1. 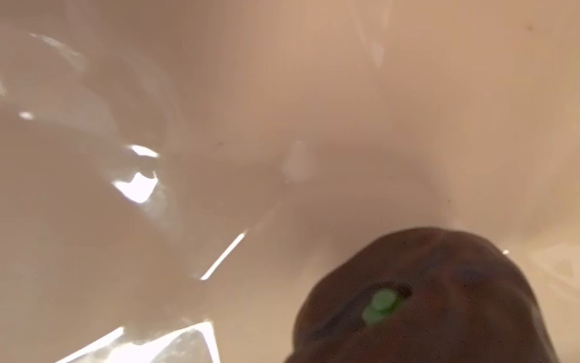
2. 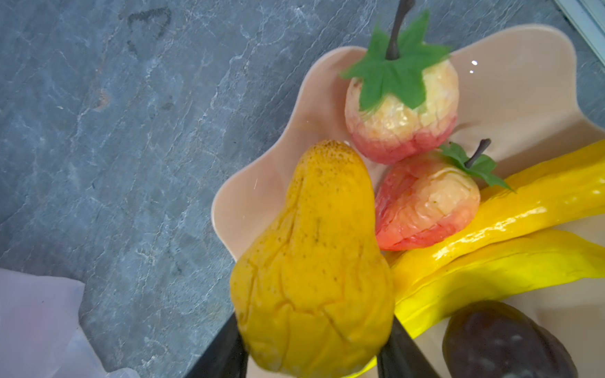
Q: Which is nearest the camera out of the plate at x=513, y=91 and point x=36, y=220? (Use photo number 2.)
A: the plate at x=513, y=91
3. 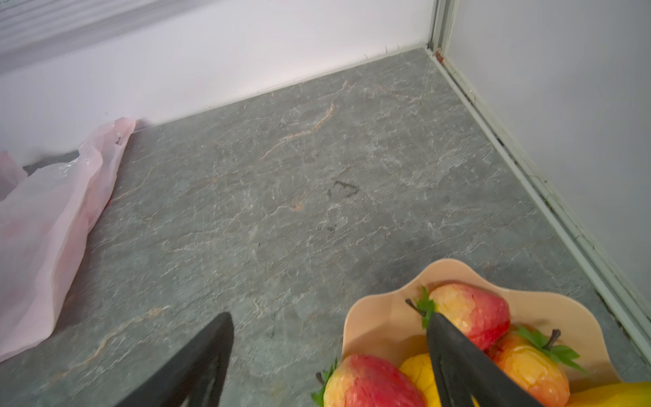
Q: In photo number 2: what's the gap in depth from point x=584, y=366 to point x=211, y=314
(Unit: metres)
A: 0.102 m
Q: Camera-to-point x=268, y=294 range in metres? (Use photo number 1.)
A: 0.115 m
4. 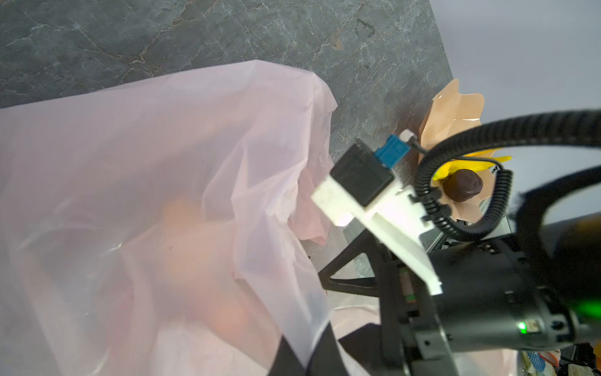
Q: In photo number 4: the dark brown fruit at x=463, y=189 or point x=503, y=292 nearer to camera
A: point x=503, y=292
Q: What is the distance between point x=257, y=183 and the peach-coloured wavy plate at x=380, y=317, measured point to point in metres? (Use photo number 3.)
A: 0.281 m
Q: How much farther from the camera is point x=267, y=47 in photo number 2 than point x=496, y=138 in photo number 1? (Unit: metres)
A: 0.109 m
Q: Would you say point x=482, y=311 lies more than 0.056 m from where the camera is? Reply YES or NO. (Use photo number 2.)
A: YES
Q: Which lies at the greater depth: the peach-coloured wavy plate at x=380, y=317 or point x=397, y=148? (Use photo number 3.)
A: point x=397, y=148
